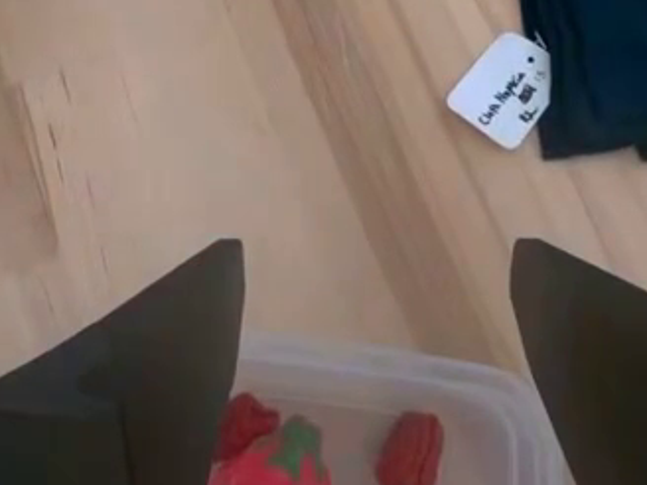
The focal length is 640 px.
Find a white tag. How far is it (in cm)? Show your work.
Location: (500, 97)
Endpoints: (476, 64), (542, 111)
Apparent size = sqrt((542 - 476)^2 + (111 - 64)^2) = 81 px
Physical size ≈ 3.4 cm
Distance from the camera = focal length * physical size / apparent size = 640 * 3.4 / 81 = 26.9 cm
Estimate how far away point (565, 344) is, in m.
0.09
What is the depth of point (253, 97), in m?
0.26
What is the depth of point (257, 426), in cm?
20.8
